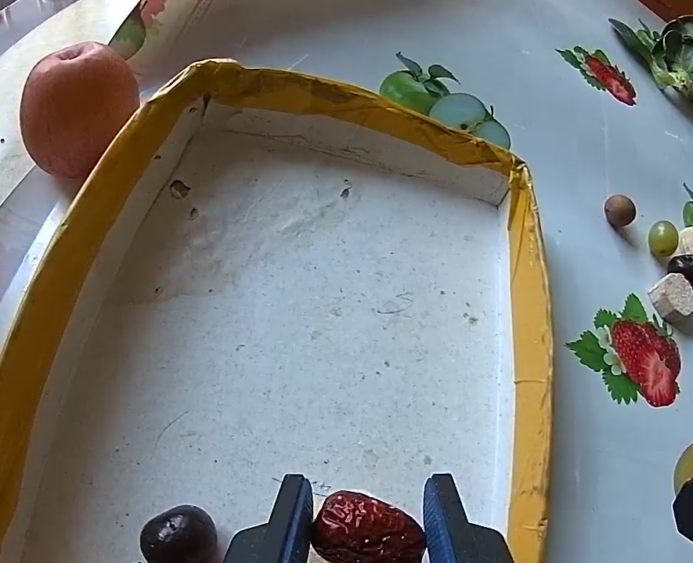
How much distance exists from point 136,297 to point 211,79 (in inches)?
4.57

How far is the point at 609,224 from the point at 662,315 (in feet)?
0.233

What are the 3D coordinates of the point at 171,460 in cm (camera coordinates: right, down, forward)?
(-6.7, 6.5, 16.3)

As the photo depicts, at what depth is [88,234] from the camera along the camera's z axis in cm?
17.1

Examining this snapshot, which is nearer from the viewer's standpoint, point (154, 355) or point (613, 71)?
point (154, 355)

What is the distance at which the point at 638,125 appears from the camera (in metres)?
0.344

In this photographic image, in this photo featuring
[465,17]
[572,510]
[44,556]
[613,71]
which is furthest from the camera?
[613,71]

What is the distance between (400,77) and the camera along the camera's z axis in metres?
0.305

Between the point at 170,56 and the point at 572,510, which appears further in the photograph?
the point at 170,56

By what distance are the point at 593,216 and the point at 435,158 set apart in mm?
122

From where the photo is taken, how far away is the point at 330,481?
171 millimetres

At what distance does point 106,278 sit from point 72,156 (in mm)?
75

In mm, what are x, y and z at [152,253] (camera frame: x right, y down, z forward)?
(-88, -15, 208)

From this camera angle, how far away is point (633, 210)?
0.280m

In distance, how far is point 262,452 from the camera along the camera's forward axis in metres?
0.172

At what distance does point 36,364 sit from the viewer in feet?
0.475

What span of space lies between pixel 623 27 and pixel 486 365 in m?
0.451

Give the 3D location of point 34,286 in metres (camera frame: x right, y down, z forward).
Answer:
(-0.107, -0.003, 0.141)

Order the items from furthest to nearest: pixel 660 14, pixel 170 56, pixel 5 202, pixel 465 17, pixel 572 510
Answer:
pixel 660 14 > pixel 465 17 > pixel 170 56 > pixel 5 202 > pixel 572 510

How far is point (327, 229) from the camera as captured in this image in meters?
0.236

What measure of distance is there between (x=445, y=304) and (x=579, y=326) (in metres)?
0.083

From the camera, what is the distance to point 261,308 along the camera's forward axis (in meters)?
0.207
